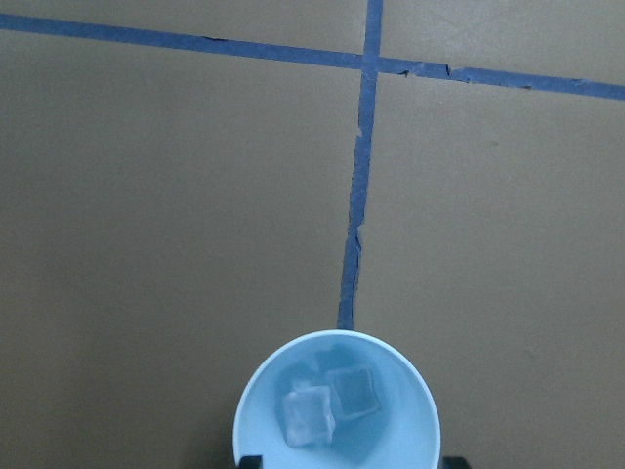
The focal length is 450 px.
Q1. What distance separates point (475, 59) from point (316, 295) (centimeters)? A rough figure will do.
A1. 18 cm

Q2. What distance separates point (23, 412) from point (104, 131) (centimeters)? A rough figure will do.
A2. 16 cm

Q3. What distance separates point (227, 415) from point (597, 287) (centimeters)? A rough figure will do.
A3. 23 cm

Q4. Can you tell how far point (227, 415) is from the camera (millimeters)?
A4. 248 mm

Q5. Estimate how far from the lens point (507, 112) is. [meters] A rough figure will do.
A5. 0.28 m

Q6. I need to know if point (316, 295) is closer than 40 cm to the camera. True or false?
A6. true

